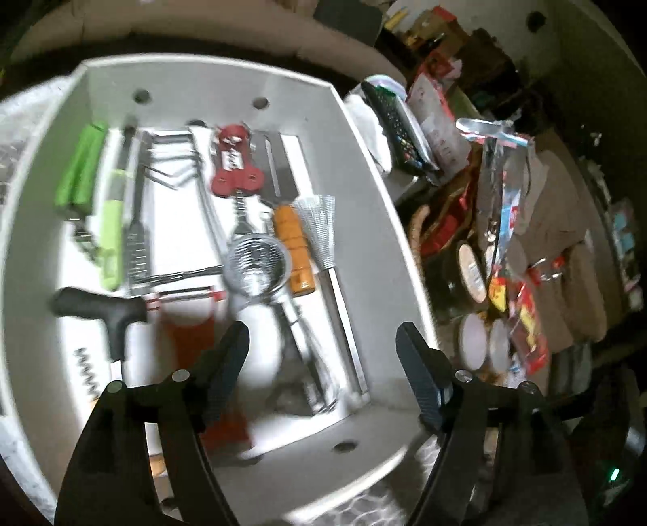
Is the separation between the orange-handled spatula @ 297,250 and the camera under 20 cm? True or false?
False
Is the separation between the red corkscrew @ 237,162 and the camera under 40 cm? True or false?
True
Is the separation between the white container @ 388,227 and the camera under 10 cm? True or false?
False
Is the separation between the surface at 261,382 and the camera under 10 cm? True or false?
False
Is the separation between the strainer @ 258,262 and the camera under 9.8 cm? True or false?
False
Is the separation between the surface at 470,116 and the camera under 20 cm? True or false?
False
